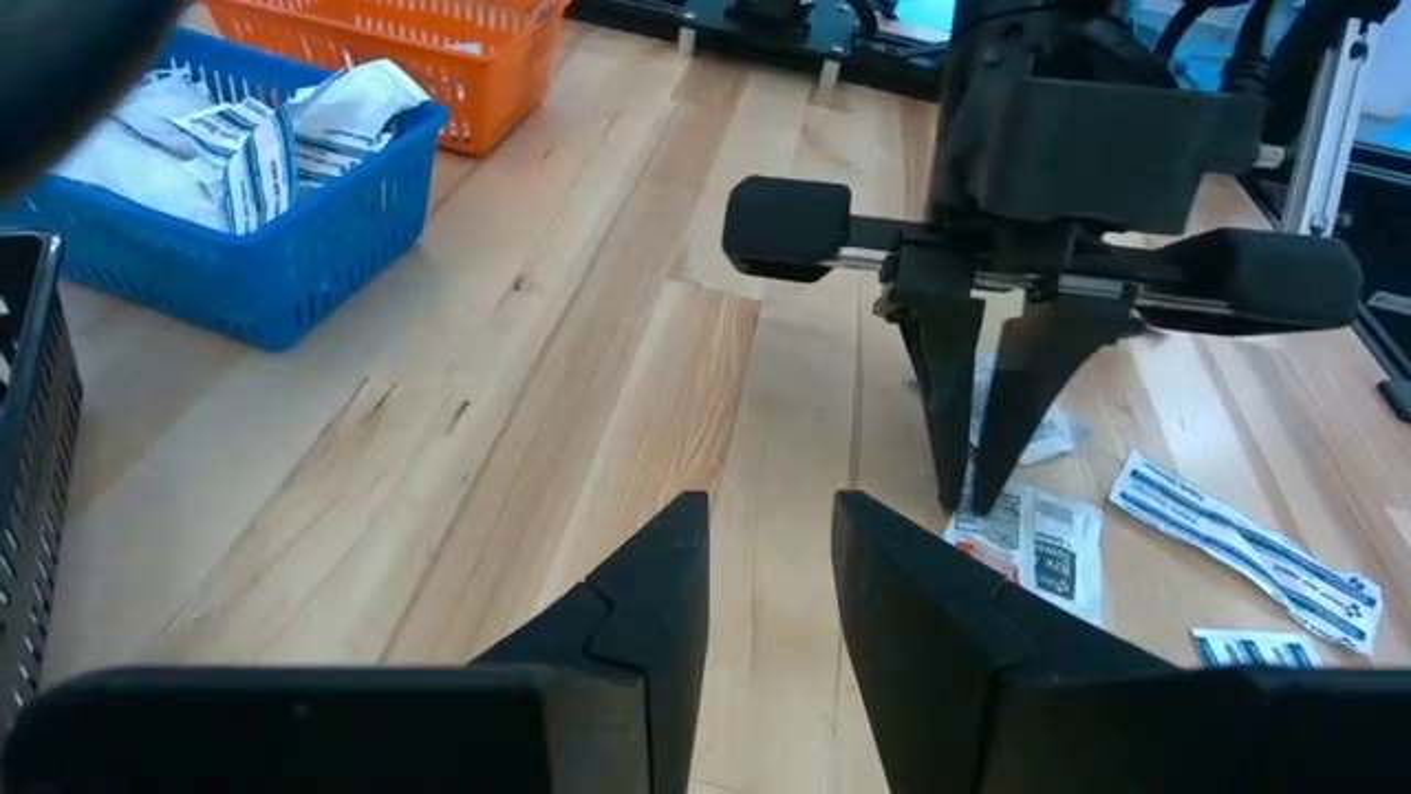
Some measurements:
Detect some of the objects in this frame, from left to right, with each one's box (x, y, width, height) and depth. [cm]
1. blue plastic basket: [4, 31, 444, 320], 23.9 cm
2. white packet: [53, 119, 174, 113], 25.2 cm
3. blue striped packet: [172, 97, 123, 137], 25.5 cm
4. white packet: [284, 60, 146, 130], 28.0 cm
5. white packet: [944, 481, 158, 145], 25.5 cm
6. white packet: [970, 357, 110, 108], 29.6 cm
7. blue striped packet: [1109, 452, 273, 203], 25.3 cm
8. blue striped packet: [1193, 629, 128, 39], 23.5 cm

